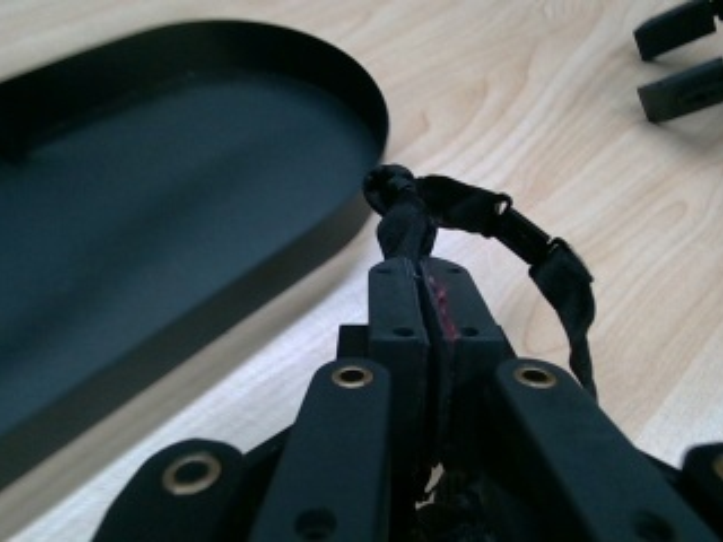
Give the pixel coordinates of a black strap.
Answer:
[518,242]

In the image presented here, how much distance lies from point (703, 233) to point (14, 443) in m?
0.28

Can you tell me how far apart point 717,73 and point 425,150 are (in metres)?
0.15

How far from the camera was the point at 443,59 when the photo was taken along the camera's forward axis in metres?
0.30

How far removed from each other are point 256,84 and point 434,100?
0.10m

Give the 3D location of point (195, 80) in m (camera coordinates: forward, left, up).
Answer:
(0.272, 0.092, 0.106)

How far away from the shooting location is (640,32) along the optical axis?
0.990 feet

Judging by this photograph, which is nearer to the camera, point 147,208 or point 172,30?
point 147,208

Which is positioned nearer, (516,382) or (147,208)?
(516,382)

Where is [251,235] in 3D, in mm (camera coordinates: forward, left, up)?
(214, 47, 15)

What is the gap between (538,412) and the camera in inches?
2.49

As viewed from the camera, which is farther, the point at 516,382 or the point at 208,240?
the point at 208,240

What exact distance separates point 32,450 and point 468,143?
0.745 ft

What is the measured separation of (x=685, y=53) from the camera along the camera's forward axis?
0.32 m

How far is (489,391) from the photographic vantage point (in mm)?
74

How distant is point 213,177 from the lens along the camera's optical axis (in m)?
0.23

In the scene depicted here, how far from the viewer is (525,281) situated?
8.25 inches

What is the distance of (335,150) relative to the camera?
0.25 meters
